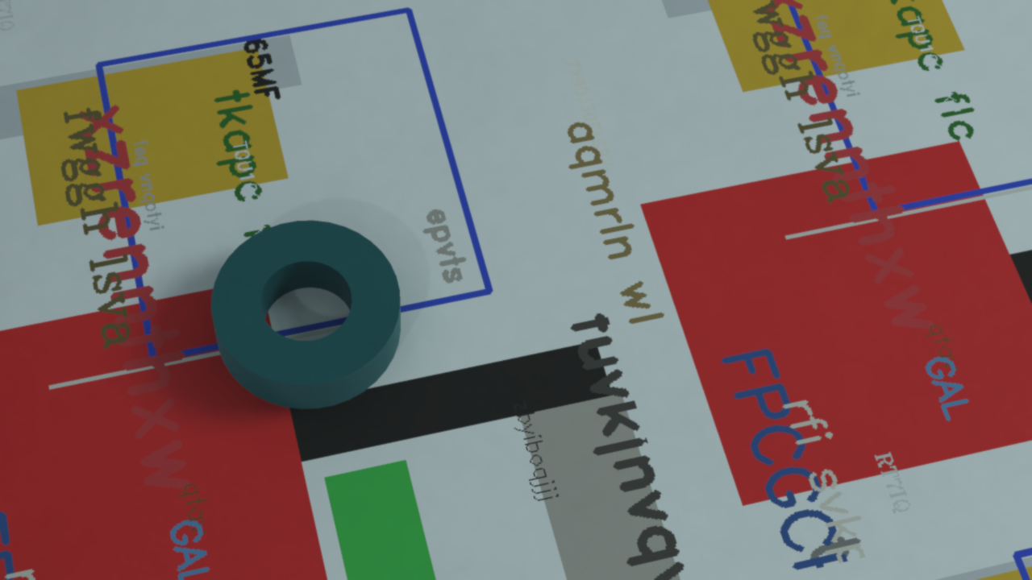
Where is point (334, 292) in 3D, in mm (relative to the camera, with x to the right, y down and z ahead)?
(-66, 1, 684)

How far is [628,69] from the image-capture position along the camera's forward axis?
740 millimetres

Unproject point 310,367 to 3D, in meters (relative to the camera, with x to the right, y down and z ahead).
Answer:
(-0.070, 0.027, 0.648)

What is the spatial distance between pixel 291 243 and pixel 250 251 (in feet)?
0.049

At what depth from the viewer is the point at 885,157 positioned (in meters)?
0.725

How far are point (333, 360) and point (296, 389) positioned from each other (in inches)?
0.63

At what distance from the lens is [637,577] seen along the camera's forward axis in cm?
63.6

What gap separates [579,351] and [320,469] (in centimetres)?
10.2

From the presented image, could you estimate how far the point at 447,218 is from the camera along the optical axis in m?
0.702

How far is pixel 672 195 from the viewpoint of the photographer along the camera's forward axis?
712mm

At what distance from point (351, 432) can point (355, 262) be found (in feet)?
0.200

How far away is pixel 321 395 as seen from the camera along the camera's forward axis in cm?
65.4

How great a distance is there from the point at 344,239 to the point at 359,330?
1.47 inches

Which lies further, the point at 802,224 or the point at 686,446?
the point at 802,224

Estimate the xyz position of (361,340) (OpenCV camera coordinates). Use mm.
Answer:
(-54, 17, 654)

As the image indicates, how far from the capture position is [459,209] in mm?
705

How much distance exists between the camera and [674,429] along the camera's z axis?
2.177ft

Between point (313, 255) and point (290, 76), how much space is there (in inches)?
3.72

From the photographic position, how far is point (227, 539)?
636 millimetres

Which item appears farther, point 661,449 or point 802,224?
point 802,224
